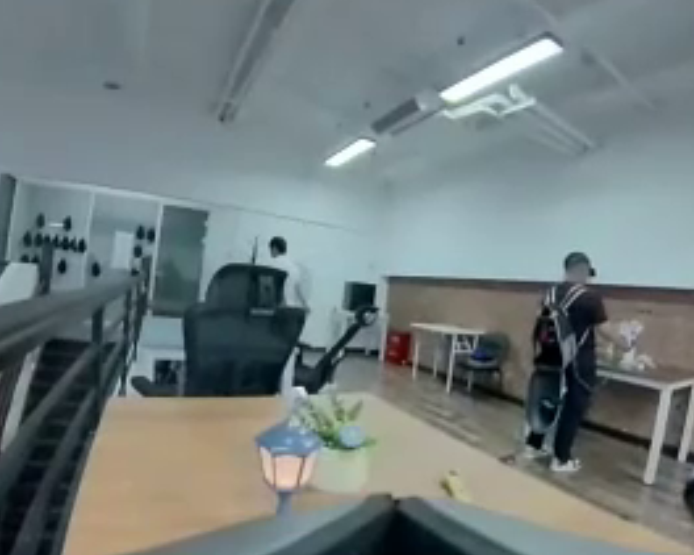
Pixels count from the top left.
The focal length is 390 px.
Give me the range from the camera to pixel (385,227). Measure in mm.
6119 millimetres
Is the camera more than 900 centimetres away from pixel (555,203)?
No
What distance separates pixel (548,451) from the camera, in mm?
2438 millimetres
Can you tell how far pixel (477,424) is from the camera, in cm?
321.0 centimetres
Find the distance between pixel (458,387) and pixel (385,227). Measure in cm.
276.8 centimetres
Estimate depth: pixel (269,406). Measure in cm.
107.0 centimetres
